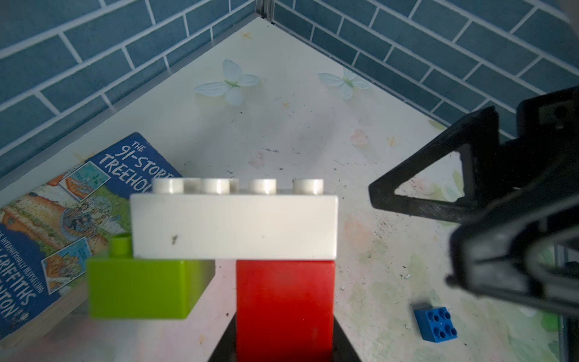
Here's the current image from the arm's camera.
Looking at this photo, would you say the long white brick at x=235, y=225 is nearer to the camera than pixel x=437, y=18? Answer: yes
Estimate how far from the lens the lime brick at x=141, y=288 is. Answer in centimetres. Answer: 6.4 centimetres from the camera.
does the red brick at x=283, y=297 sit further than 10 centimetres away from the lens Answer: no
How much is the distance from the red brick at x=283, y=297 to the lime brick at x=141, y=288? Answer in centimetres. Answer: Roughly 4.5 centimetres in a straight line.
